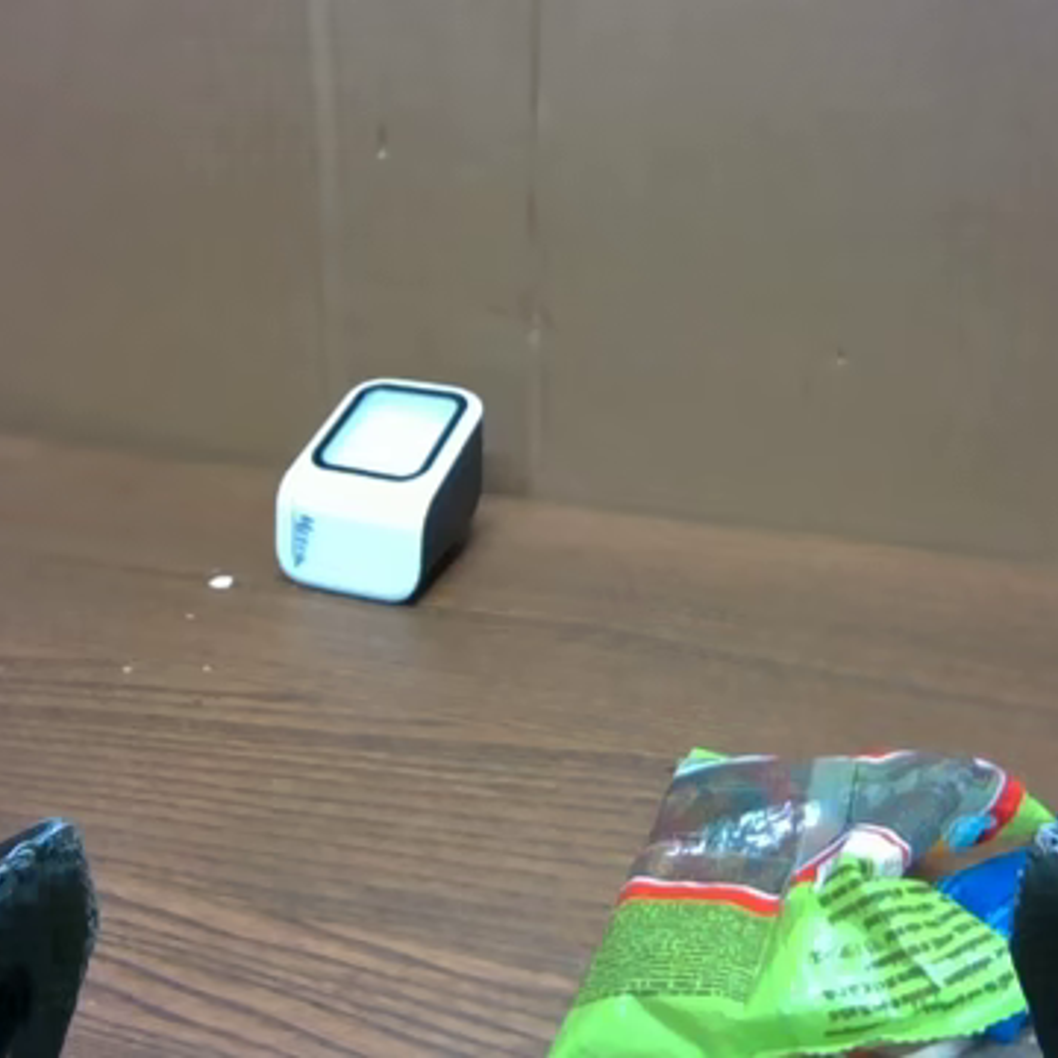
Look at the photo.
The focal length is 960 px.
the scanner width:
11.0 cm
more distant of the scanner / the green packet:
the scanner
